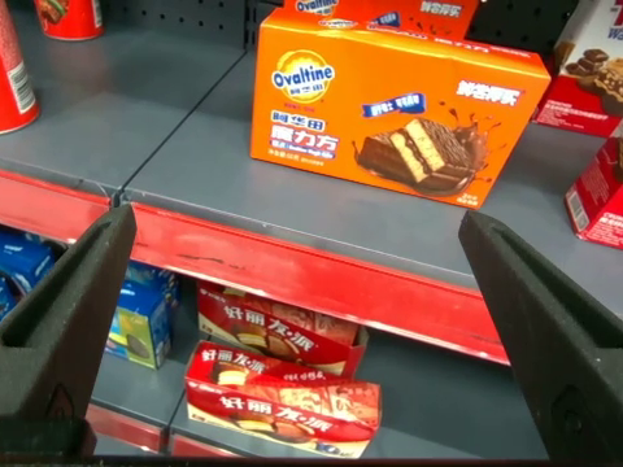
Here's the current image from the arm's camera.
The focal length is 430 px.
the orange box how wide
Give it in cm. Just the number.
11

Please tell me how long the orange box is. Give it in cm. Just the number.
18

